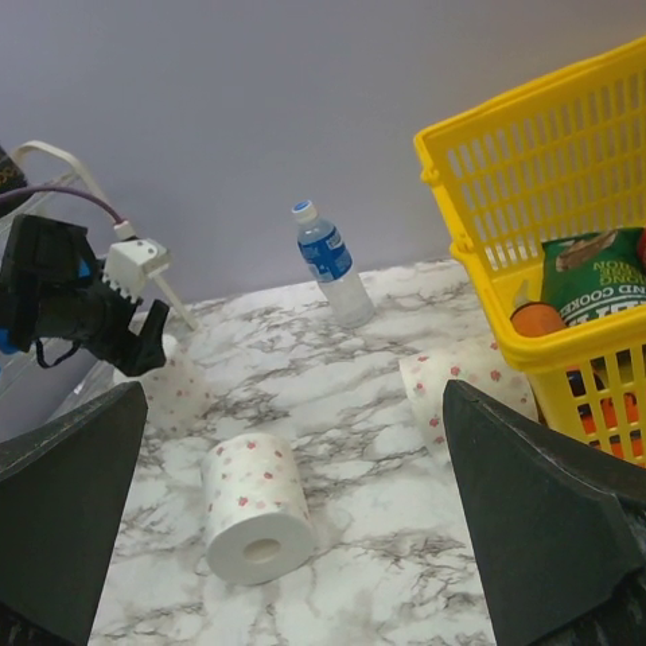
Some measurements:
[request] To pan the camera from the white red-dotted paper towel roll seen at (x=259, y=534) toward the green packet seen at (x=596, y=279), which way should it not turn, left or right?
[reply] left
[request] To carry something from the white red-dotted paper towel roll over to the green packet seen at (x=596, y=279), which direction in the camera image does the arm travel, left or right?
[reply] right
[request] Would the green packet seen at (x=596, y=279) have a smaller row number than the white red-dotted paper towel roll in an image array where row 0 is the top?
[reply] yes
